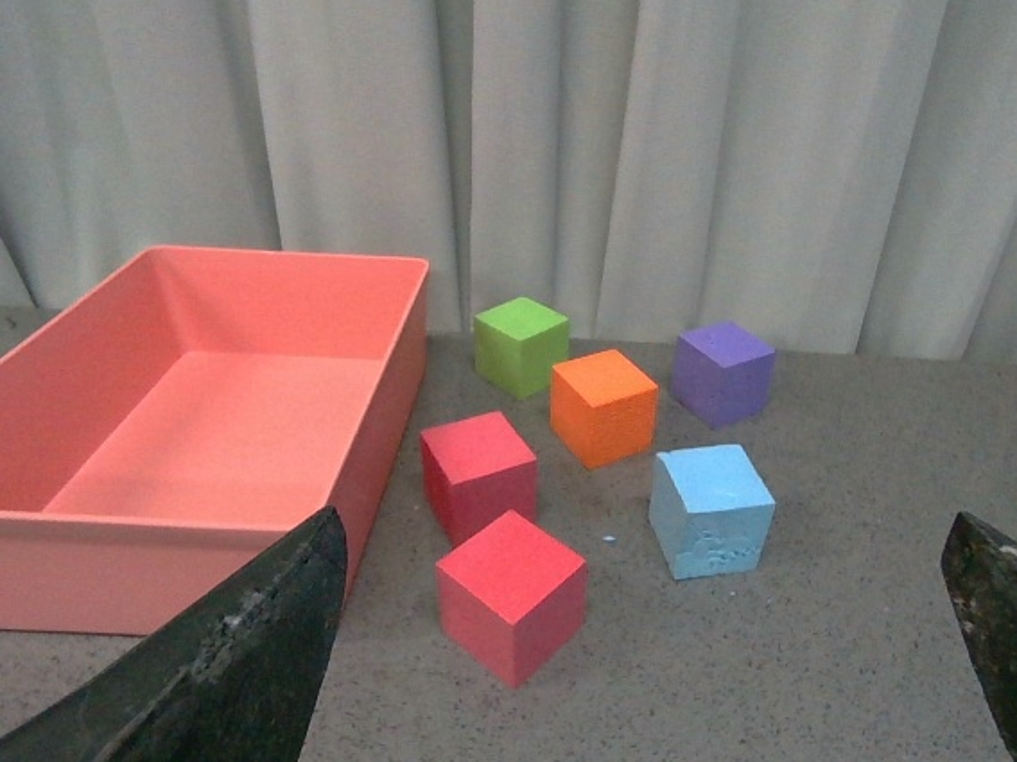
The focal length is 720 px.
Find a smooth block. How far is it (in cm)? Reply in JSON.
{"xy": [512, 587], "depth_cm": 37.5}
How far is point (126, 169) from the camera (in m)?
0.65
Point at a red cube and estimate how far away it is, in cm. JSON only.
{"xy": [479, 470], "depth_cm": 45.2}
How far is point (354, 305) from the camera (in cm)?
63.2
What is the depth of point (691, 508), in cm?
43.2
